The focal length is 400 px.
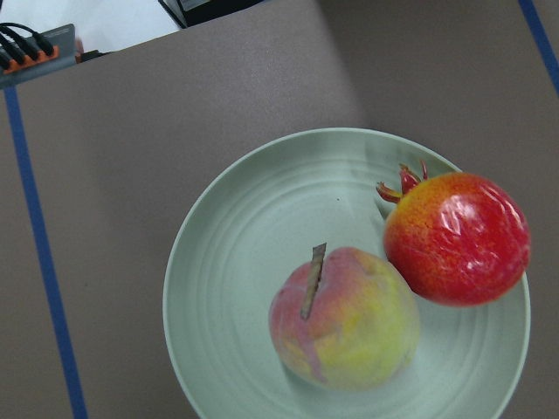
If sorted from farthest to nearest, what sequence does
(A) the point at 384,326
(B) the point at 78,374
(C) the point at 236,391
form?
(B) the point at 78,374, (C) the point at 236,391, (A) the point at 384,326

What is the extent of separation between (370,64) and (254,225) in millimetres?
154

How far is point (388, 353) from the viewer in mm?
205

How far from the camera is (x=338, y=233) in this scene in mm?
285

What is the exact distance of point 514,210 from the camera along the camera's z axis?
0.213 metres

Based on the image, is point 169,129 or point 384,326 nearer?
point 384,326

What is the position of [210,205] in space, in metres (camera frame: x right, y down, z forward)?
(-0.047, -0.002, 0.272)

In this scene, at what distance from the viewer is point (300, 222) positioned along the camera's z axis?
287 millimetres

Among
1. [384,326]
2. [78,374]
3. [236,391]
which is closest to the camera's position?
[384,326]

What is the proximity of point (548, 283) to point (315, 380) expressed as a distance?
183 mm

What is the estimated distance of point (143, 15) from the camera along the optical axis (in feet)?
1.410

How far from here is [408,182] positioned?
26.9 centimetres

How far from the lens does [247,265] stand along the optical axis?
28.3 centimetres

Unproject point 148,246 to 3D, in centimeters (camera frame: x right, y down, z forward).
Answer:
(-9.6, 2.8, 29.5)

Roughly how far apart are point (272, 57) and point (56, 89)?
173mm

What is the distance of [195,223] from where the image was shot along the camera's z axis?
26.8cm

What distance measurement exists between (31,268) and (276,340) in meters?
0.195

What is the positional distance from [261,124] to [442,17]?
16.5cm

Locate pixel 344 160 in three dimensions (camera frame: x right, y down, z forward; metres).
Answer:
(0.046, -0.034, 0.285)

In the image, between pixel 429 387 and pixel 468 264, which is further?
pixel 429 387

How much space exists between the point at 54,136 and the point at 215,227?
0.152 m

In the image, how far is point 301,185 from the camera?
0.287 m

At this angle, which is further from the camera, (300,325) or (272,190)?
(272,190)
